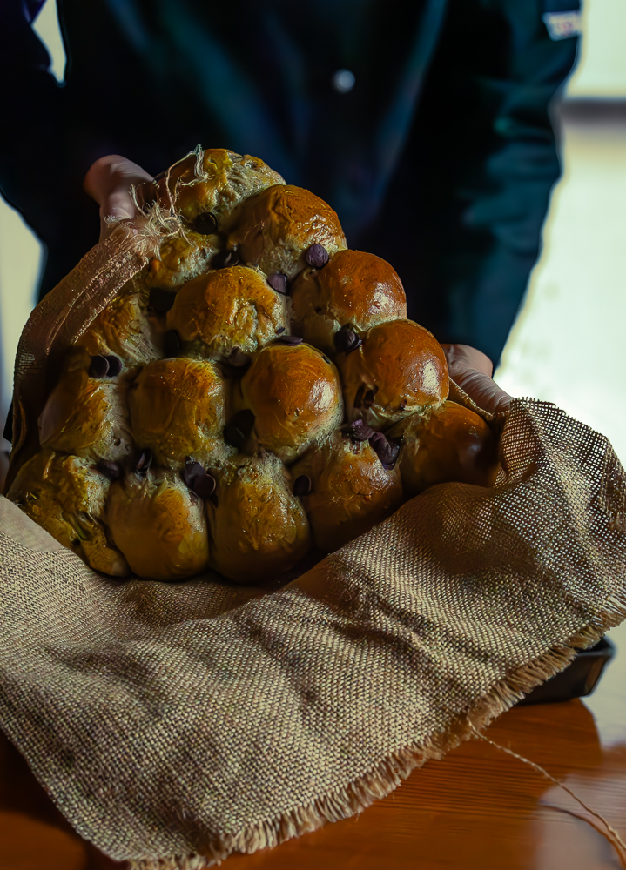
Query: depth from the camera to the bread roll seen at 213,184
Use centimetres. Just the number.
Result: 55.2
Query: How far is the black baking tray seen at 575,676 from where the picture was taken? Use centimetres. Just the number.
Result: 46.2
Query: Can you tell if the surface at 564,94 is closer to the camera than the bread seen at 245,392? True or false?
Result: False
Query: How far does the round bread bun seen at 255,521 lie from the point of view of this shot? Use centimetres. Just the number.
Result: 50.5
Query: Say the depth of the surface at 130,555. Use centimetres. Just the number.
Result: 52.8
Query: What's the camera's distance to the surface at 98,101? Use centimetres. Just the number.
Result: 71.5
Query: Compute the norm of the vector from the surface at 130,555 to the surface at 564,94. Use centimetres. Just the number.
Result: 50.4
